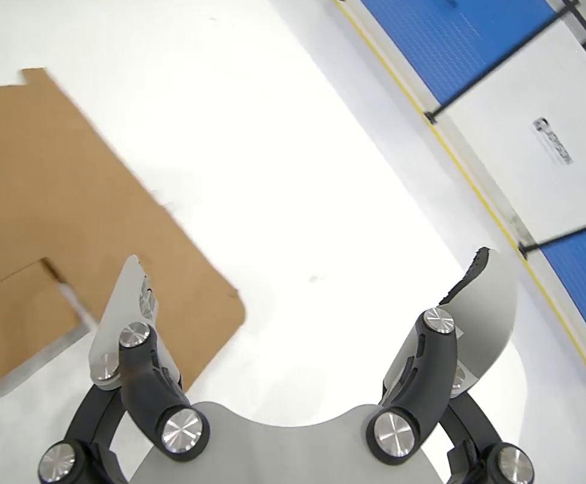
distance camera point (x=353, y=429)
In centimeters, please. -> 6.0
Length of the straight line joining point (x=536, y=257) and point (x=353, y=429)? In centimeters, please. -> 323.8
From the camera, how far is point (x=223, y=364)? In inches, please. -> 7.7
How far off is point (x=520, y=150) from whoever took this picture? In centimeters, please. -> 220.9
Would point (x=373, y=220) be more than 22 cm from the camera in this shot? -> Yes
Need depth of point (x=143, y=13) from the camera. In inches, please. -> 11.0
